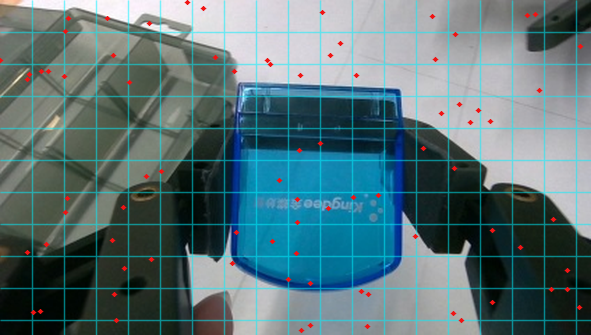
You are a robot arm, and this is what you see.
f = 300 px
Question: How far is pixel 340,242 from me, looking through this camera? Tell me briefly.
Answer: Maybe 7.9 cm.

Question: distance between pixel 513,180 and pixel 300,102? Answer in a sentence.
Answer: My estimate is 17.7 cm.

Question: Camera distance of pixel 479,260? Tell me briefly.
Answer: Close to 6.8 cm.

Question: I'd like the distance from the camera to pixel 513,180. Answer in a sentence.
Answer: That's 19.3 cm.

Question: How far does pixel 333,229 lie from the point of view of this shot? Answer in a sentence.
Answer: I'd estimate 8.0 cm.

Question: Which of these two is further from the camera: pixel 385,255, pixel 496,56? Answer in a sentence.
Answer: Pixel 496,56 is the farther one.

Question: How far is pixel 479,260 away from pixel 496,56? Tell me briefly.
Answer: Around 23.4 cm.

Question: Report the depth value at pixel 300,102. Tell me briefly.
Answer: Estimated at 8.6 cm.

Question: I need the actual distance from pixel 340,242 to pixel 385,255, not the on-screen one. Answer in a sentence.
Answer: I'd say 1.2 cm.

